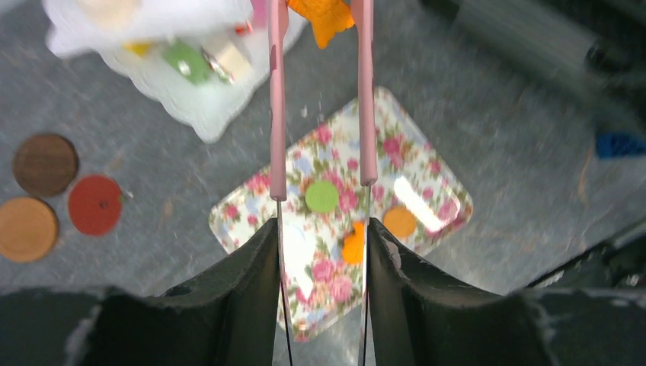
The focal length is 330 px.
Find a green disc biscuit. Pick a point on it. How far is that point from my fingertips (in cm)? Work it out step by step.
Where the fingertips would meet: at (323, 225), depth ≈ 14.9 cm
Green disc biscuit: at (322, 197), depth ≈ 44.0 cm
Ahead = object depth − fingertip depth = 44.0 − 14.9 = 29.1 cm
Right of the fingertips ≈ -0.5 cm
Down from the fingertips ≈ -0.1 cm
Total distance = √(ahead² + right² + down²) = √(29.1² + (-0.5)² + (-0.1)²) = 29.1 cm
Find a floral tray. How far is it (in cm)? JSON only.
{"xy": [426, 174], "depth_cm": 43.9}
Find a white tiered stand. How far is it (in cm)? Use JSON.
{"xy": [152, 24], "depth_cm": 30.9}
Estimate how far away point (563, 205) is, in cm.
43.5
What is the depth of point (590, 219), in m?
0.43
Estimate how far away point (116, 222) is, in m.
0.45
